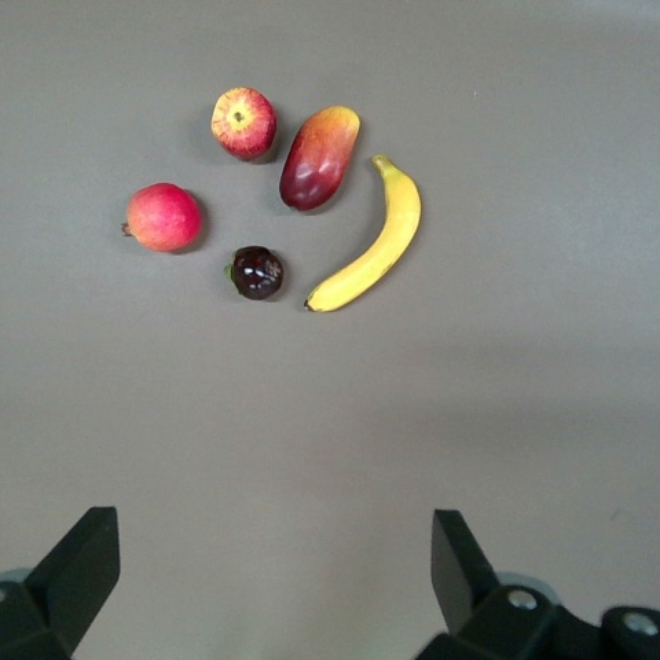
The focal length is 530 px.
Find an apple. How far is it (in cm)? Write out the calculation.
Pixel: (244, 116)
Edge pixels: (244, 87), (244, 160)
Size in pixels = 160 − 87 = 73 px
True size ≈ 7.3 cm
Depth = focal length × true size ÷ size in pixels = 530 × 7.3 ÷ 73 = 53.0 cm
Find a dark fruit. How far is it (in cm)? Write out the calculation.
Pixel: (256, 268)
Edge pixels: (241, 249), (271, 295)
Size in pixels = √((271 − 241)² + (295 − 249)²) = 55 px
True size ≈ 6.1 cm
Depth = focal length × true size ÷ size in pixels = 530 × 6.1 ÷ 55 = 58.8 cm
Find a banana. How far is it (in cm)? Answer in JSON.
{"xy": [360, 274], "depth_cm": 59.0}
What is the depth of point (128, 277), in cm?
64.5
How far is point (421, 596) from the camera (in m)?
0.67
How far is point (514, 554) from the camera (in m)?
0.66
